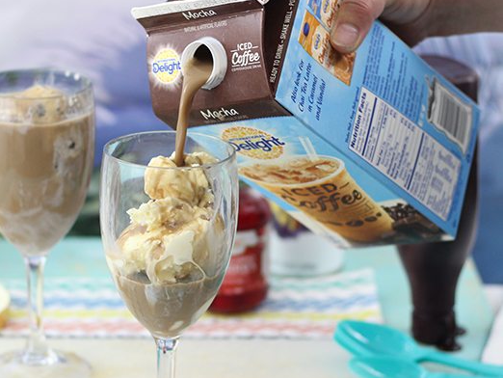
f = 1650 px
[request] How big is the iced coffee float located at <172, 247> along its longest side?
[A] 25.6 cm
[B] 9.8 cm
[C] 41.2 cm
[D] 15.8 cm
[reply] B
[request] the iced coffee carton how wide
[A] 23.1 cm
[B] 47.0 cm
[C] 5.6 cm
[D] 11.3 cm
[reply] D
[request] Estimate the camera's range to the iced coffee float located at <172, 247>.
[A] 47.9 cm
[B] 302.2 cm
[C] 88.6 cm
[D] 163.6 cm
[reply] C
[request] Work out how far the iced coffee carton is from the camera's viewpoint.
[A] 175.1 cm
[B] 45.4 cm
[C] 23.1 cm
[D] 89.1 cm
[reply] D
[request] What's the length of the vector from the iced coffee carton located at <315, 106> to the stemmed wine glass located at <167, 279>?
[A] 19.6 cm
[B] 12.3 cm
[reply] B
